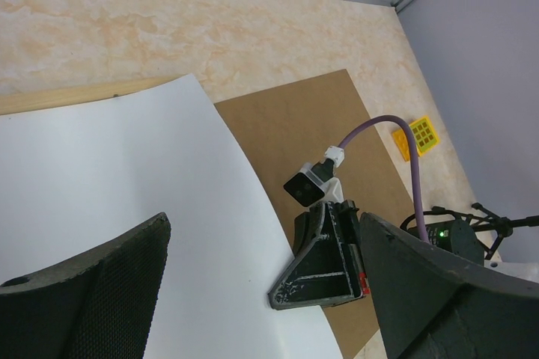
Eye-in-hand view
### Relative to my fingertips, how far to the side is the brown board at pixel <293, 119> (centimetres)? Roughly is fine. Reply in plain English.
Laterally, the brown board at pixel <293, 119> lies away from the gripper tips by 4 cm to the right.

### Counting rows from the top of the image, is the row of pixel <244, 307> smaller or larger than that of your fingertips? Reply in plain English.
The row number is larger for pixel <244, 307>.

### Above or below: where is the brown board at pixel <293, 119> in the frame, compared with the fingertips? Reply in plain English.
In the frame, the brown board at pixel <293, 119> is above the fingertips.

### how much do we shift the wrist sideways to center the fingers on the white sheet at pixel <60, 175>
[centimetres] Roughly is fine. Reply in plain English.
The left/right displacement of the white sheet relative to the tool tip is 21 cm to the left.

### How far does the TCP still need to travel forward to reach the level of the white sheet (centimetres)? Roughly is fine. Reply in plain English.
Looking down the gripper's axis, the fingertips are behind the white sheet by 13 cm.

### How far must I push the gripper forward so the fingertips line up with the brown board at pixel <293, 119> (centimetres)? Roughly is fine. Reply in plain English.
The gripper's remaining advance to be level with the brown board at pixel <293, 119> is 32 cm.

